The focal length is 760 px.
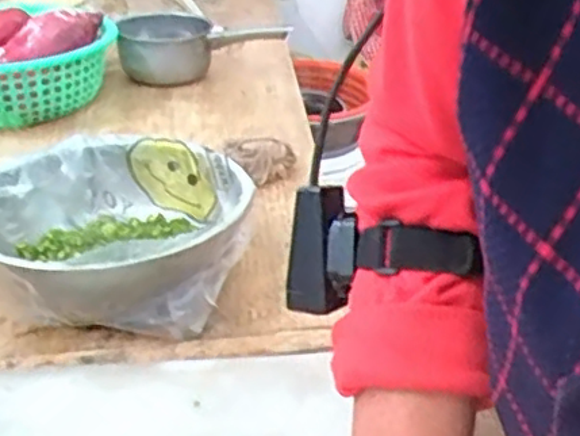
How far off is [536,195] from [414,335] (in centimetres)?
13.4

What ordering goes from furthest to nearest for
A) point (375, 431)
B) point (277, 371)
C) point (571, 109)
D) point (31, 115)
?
point (31, 115) > point (277, 371) > point (375, 431) > point (571, 109)

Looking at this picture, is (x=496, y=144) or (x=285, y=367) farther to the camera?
(x=285, y=367)

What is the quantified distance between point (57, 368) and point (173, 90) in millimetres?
716

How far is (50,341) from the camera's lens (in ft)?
2.384

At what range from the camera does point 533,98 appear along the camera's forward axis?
9.06 inches

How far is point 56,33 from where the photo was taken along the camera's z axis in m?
1.218

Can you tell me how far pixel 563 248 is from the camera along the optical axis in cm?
23.2

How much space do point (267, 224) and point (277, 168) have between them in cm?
11.2

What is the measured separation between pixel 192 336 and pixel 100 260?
11.5cm

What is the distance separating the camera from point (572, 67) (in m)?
0.221

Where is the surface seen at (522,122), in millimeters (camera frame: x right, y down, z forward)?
(74, -30, 234)

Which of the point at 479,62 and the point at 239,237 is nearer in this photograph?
the point at 479,62

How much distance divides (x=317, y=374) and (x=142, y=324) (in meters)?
0.176

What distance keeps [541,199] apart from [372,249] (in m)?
0.152

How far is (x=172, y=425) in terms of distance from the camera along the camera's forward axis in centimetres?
60.6

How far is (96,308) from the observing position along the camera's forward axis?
69.8cm

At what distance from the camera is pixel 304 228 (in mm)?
415

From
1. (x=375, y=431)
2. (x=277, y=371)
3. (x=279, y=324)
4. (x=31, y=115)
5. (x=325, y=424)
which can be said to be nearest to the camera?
(x=375, y=431)

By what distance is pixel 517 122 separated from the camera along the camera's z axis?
0.768 ft

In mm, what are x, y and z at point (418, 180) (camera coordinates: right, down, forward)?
(62, -18, 359)

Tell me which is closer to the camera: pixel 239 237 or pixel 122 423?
pixel 122 423

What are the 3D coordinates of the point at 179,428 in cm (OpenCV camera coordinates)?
(-8.4, 16.3, 60.4)
